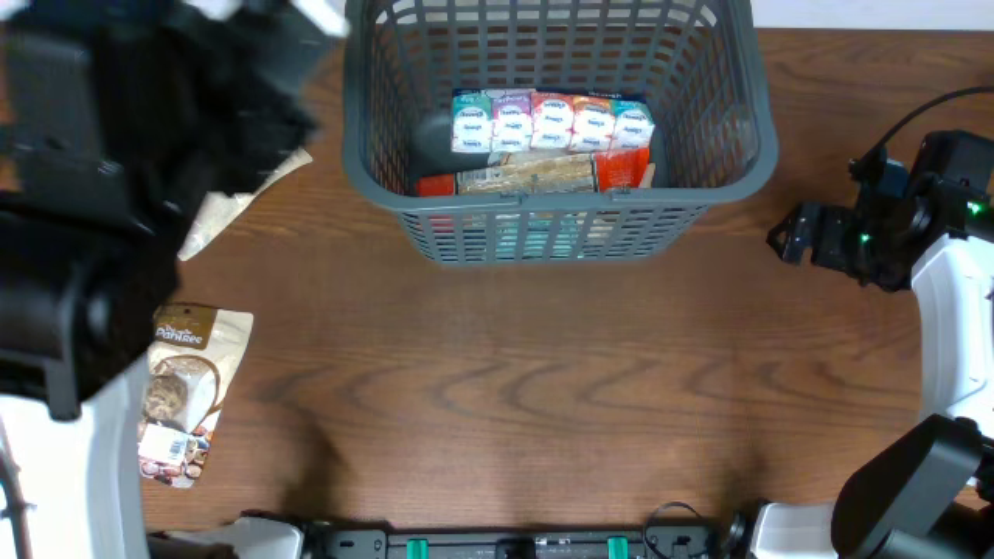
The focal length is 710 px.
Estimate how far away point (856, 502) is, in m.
0.484
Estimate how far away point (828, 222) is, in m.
0.729
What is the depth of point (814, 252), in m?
0.733
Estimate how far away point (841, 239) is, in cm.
73.0
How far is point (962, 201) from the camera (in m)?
0.560
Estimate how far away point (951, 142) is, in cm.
62.4
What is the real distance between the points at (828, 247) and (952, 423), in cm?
33.1
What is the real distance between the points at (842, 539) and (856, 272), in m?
0.338
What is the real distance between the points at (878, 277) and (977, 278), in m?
0.228
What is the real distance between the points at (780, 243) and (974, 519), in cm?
40.0
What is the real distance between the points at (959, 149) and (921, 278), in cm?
14.2
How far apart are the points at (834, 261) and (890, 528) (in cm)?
34.9
